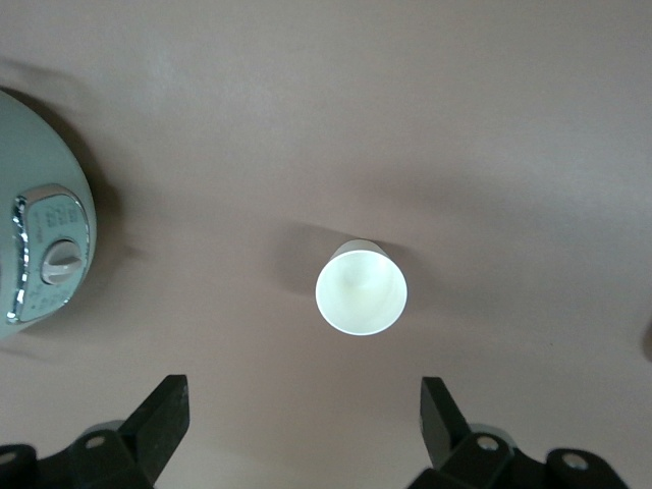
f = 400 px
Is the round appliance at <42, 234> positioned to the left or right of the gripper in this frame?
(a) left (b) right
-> a
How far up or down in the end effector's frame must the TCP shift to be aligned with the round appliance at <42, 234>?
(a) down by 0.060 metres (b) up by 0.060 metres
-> b
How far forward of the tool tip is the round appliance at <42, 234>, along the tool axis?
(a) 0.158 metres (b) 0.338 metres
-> a
